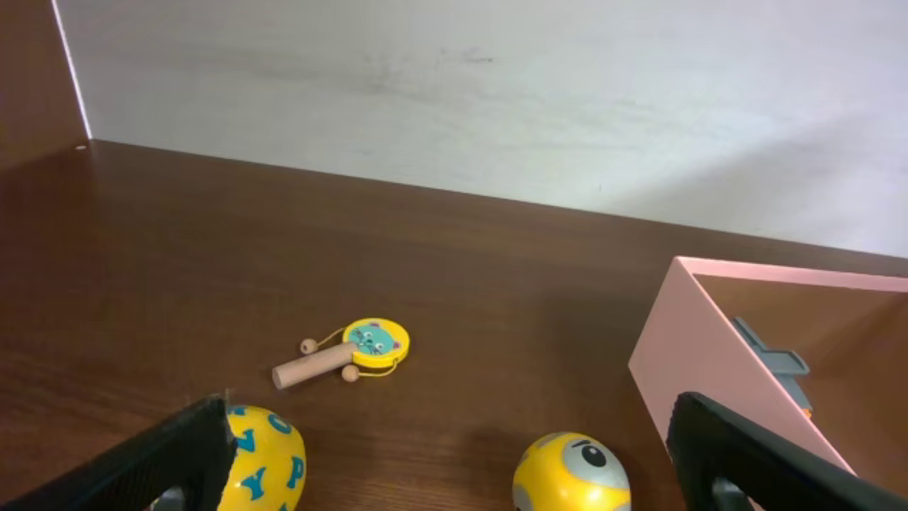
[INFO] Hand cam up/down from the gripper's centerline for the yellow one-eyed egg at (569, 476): down
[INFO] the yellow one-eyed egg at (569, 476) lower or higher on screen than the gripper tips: lower
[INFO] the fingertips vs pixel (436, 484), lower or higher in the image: higher
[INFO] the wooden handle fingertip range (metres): 0.236
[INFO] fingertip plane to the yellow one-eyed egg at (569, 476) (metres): 0.078
